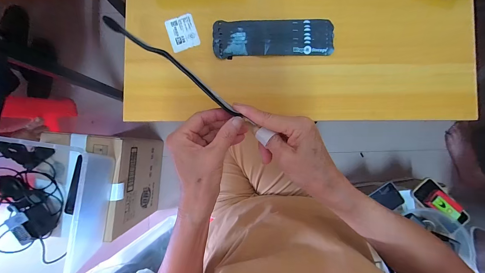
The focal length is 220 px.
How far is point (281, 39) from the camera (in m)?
0.369
